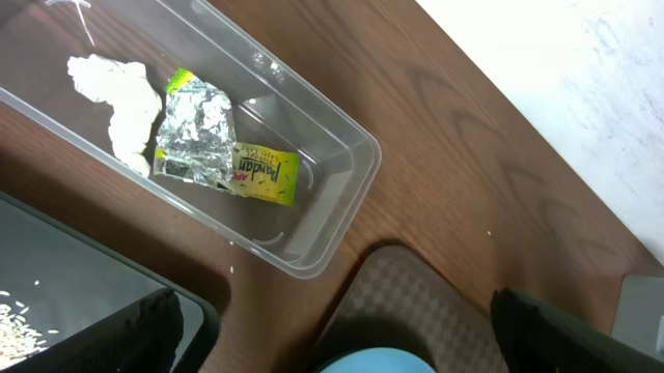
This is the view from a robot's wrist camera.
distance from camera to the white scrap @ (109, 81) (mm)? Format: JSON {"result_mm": 271}
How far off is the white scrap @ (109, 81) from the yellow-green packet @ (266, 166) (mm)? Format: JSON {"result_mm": 147}
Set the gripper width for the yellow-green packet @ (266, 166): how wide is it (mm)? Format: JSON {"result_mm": 62}
